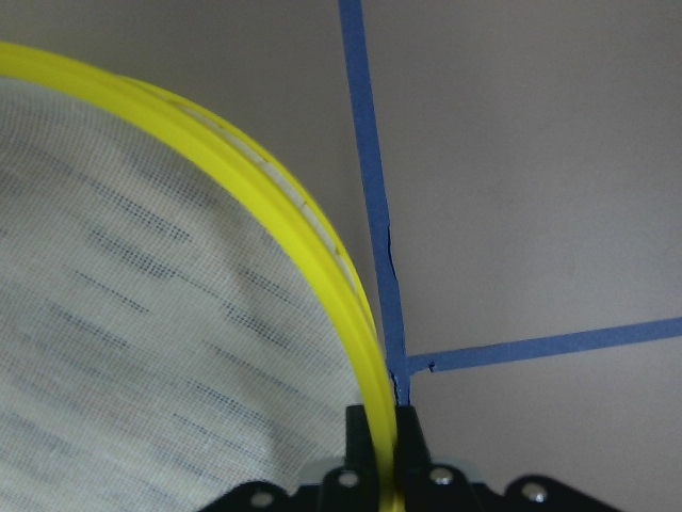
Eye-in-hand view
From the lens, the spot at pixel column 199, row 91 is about 8.5 in away.
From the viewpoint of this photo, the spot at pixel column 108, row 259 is 6.2 in away.
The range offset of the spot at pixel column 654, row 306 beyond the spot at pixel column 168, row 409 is 2.9 in.
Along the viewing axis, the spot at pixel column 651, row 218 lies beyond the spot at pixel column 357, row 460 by 4.4 in.
